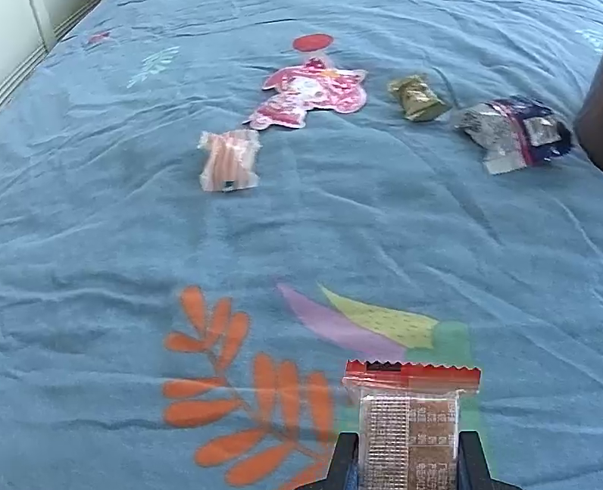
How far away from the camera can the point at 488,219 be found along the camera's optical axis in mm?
282

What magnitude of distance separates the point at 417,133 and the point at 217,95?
0.645 feet

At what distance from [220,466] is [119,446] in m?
0.062

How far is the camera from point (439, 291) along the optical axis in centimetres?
25.4

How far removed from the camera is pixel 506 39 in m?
0.451

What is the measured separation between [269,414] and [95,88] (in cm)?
48.3

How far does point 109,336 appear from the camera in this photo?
0.893 ft

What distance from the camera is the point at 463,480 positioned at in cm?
8.7

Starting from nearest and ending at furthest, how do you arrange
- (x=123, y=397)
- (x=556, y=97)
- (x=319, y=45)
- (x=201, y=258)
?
1. (x=123, y=397)
2. (x=201, y=258)
3. (x=556, y=97)
4. (x=319, y=45)

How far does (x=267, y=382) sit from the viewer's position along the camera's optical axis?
23.4 cm

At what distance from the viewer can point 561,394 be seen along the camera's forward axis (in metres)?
0.199

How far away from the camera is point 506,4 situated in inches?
21.15

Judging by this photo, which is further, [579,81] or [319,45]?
[319,45]

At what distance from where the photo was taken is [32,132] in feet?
1.619

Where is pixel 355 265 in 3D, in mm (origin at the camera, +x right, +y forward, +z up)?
(32, 273, -12)

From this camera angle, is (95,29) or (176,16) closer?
(176,16)

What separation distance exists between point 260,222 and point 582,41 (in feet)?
1.499

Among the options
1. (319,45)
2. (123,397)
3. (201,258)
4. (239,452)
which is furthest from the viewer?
(319,45)

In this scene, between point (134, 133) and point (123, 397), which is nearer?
point (123, 397)

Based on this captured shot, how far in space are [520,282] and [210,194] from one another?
0.219 metres

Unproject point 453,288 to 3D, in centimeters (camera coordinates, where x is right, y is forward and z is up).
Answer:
(8.6, 25.3, -2.4)

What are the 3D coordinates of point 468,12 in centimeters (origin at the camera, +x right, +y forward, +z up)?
(19.2, 51.5, 30.6)

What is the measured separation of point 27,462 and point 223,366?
0.144 m
